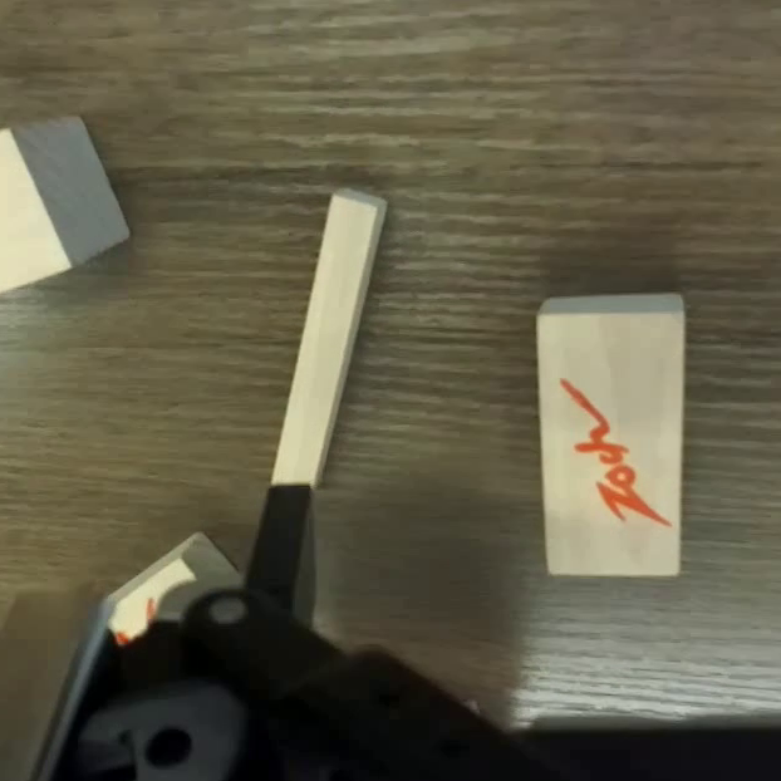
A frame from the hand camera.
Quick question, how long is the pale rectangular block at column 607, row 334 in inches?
At its longest, the pale rectangular block at column 607, row 334 measures roughly 2.3 inches.
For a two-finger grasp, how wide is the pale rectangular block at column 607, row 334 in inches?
The pale rectangular block at column 607, row 334 measures 1.1 inches across.
